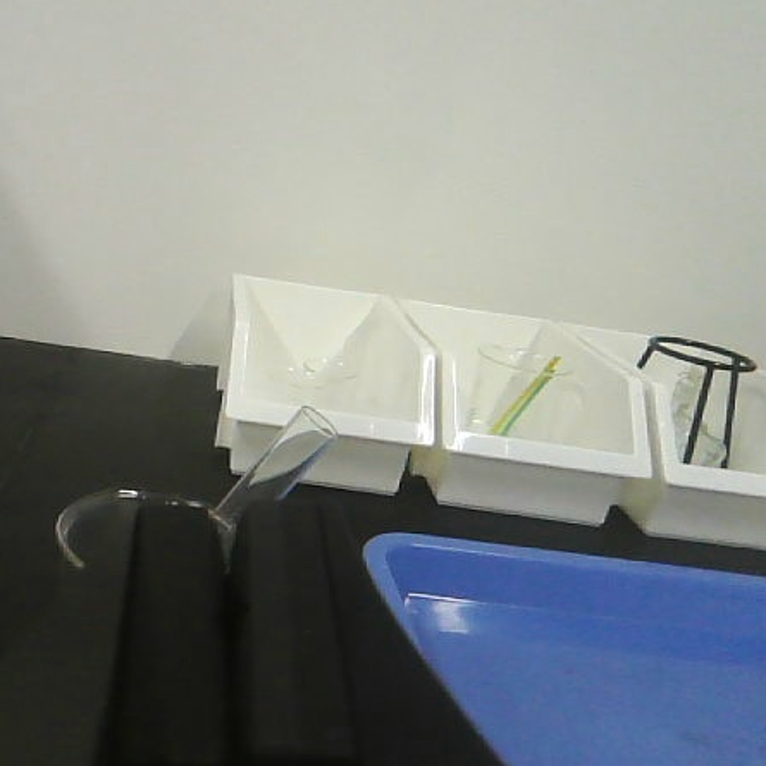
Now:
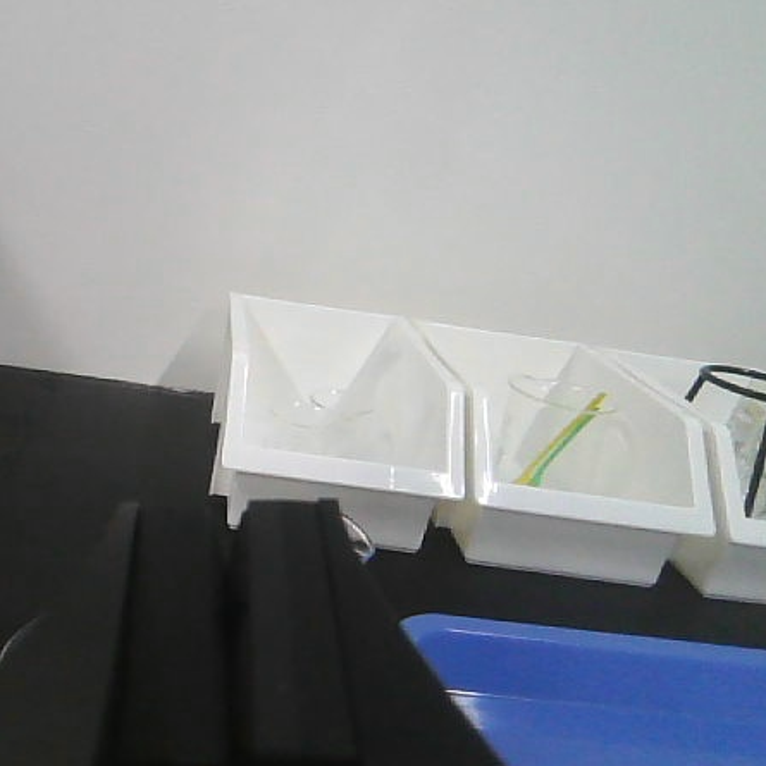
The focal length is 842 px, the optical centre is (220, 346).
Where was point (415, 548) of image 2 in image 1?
[393, 491]
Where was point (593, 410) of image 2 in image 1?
[549, 372]
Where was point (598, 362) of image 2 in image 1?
[562, 335]
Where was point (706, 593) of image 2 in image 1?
[648, 532]
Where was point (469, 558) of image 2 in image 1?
[440, 500]
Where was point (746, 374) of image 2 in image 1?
[689, 344]
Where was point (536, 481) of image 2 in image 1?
[502, 434]
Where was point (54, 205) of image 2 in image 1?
[75, 195]
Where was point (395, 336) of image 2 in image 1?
[379, 312]
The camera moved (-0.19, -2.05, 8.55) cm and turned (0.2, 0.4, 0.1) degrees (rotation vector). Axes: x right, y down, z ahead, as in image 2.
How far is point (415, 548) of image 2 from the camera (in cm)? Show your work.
In image 1: (393, 491)
Lens distortion: small
Corrected for the turn = (393, 491) rotated by (-0.2, -0.4, -0.1) degrees = (387, 494)
Disparity in y = 494 - 548 = -54 px
Pixels from centre = 494 - 346 = 148 px
Depth = (focal length * move down - pixels from centre * move ahead) / disparity = (842 * (-2.05) - 148 * 8.55) / (-54) = (-1726.1 - 1265.4) / (-54) = -2991.5 / (-54) = 55.4 cm
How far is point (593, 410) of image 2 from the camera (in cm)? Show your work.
In image 1: (549, 372)
Lens distortion: small
Corrected for the turn = (549, 372) rotated by (-0.2, -0.4, -0.1) degrees = (542, 374)
Disparity in x = 542 - 593 = -51 px
Pixels from centre = 542 - 220 = 322 px
Depth = (focal length * move right - pixels from centre * move ahead) / disparity = (842 * (-0.19) - 322 * 8.55) / (-51) = (-159.98 - 2753.1) / (-51) = -2913.08 / (-51) = 57.1 cm
